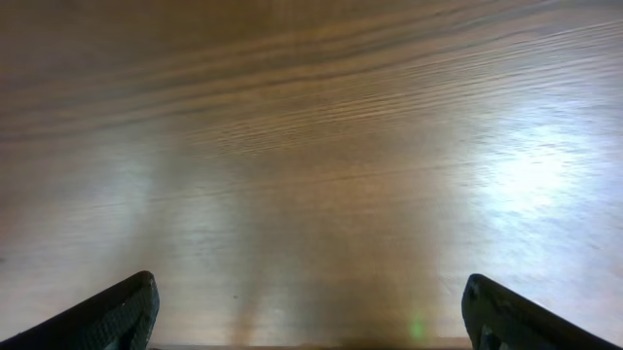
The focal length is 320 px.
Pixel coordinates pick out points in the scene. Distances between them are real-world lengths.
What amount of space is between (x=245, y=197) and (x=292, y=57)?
11.5cm

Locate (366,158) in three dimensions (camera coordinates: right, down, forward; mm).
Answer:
(39, -10, 211)

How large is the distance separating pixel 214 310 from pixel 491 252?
28.2 centimetres

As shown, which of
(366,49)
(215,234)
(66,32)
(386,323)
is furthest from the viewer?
(386,323)

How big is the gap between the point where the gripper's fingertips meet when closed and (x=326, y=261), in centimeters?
18.4

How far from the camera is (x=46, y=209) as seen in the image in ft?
0.956

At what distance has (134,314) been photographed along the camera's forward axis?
0.083 meters

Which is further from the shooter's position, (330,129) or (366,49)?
(330,129)

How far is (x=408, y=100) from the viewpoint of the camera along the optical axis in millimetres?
185

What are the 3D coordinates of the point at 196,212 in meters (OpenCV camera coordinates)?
(-0.094, 0.032, 0.264)

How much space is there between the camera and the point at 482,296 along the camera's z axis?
8.5 cm

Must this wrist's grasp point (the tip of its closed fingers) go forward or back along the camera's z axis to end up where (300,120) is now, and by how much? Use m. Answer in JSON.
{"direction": "forward", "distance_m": 0.108}

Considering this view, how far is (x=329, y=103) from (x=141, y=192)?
0.176 metres

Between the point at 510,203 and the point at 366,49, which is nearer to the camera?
the point at 366,49

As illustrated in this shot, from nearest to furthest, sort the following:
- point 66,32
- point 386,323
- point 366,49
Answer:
1. point 366,49
2. point 66,32
3. point 386,323

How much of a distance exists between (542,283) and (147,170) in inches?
12.91

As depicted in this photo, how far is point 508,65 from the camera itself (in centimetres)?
16.6

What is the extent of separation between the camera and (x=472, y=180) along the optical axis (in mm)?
209

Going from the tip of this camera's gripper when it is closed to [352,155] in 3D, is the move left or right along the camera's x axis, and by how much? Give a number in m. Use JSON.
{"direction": "right", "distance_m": 0.030}

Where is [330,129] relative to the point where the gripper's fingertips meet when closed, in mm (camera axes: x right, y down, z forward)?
(14, -63, 108)

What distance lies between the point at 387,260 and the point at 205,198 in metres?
0.158

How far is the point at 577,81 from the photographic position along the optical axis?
16.6cm

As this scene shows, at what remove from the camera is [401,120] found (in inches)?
7.59

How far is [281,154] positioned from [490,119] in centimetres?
13.1

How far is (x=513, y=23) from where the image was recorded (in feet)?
0.511

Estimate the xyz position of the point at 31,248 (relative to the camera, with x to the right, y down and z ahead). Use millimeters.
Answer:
(-294, 79, 332)

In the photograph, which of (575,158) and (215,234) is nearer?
(575,158)
